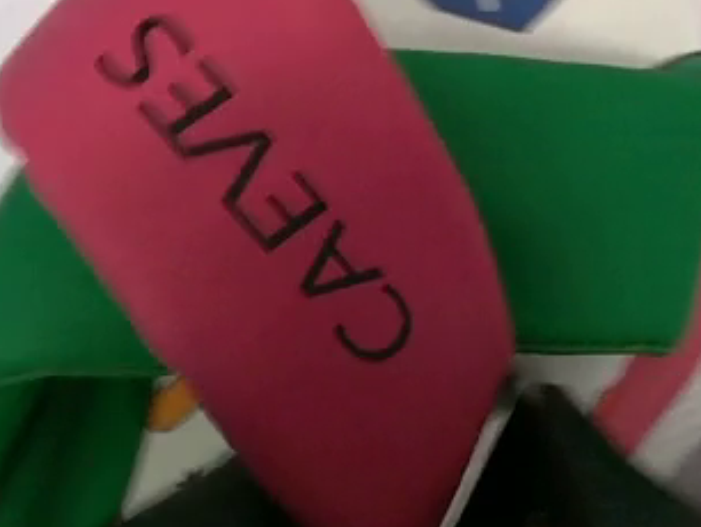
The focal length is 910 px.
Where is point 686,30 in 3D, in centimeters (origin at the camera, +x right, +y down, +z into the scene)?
(6.8, -4.7, 17.8)

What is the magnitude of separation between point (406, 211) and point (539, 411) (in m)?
0.040

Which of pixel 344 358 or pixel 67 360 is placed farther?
pixel 67 360

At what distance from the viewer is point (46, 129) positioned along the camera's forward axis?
98mm

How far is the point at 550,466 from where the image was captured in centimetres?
10.7

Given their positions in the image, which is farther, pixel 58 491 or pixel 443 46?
pixel 443 46

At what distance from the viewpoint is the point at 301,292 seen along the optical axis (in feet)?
0.326

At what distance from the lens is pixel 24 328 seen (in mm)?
125

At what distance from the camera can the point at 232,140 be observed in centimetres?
9.8

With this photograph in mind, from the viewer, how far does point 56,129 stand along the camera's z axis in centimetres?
9.8

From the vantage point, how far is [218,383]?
0.097 meters

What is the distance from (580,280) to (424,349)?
38mm

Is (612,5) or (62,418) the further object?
(612,5)

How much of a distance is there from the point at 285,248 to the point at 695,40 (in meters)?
0.118

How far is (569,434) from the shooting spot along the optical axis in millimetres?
113

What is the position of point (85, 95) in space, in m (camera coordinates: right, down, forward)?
(-0.027, -0.017, 0.098)

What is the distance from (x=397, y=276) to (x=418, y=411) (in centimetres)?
1.6
